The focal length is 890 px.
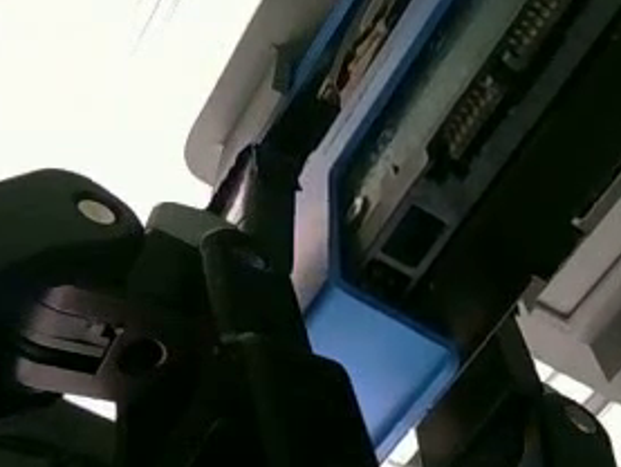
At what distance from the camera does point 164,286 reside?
4.26 inches

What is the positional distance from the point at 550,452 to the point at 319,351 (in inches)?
1.27

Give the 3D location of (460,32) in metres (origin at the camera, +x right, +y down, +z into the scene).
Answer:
(0.021, -0.028, 0.126)

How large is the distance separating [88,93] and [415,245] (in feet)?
0.592

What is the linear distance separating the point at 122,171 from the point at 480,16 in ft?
0.592

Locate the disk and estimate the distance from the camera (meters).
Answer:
(532, 16), 0.111 meters

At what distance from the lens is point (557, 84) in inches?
4.29

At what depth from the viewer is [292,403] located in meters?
0.086

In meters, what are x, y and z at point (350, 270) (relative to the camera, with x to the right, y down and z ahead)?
(0.005, 0.005, 0.120)

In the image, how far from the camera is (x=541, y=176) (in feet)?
0.363

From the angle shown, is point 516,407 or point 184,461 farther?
point 516,407

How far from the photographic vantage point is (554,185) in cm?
11.1

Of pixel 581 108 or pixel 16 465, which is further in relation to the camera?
pixel 16 465

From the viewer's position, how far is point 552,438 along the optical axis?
11.2 centimetres

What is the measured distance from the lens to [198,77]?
27.0cm

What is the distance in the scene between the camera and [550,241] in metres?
0.114

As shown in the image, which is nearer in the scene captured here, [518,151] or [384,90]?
[518,151]
